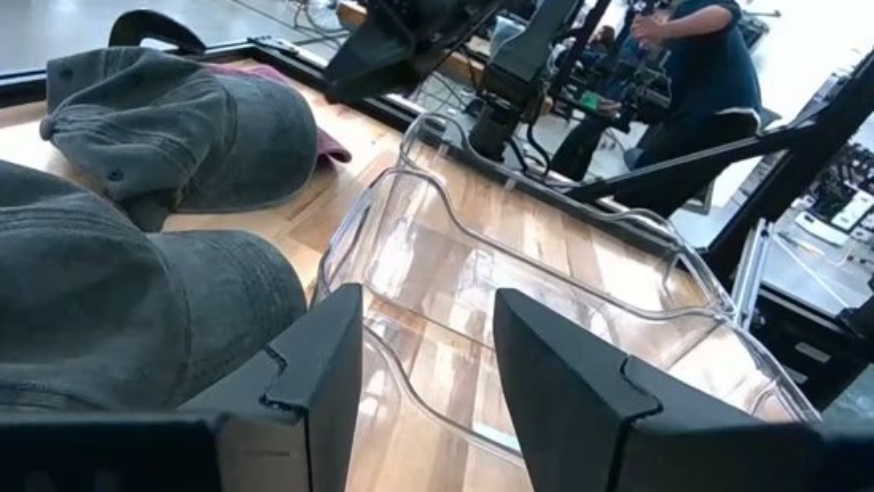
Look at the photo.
| the grey hat at 191,139 offset left or right of the gripper | left by 6.1in |
| the grey hat at 191,139 offset from fingertips along pointing direction | 10.5in |
